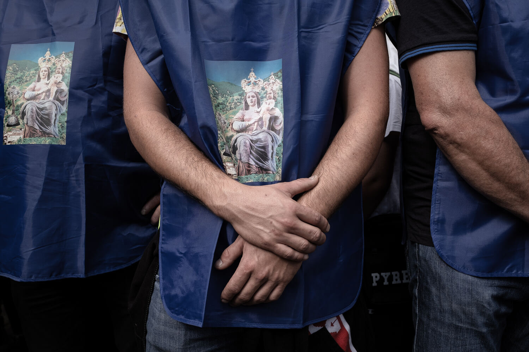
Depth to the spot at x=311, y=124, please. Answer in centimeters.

100.8 cm

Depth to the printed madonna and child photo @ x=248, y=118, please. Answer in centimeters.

99.8 cm

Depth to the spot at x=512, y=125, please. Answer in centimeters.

100.9 cm

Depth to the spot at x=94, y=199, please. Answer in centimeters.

125.6 cm

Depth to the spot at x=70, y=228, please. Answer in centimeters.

124.0 cm

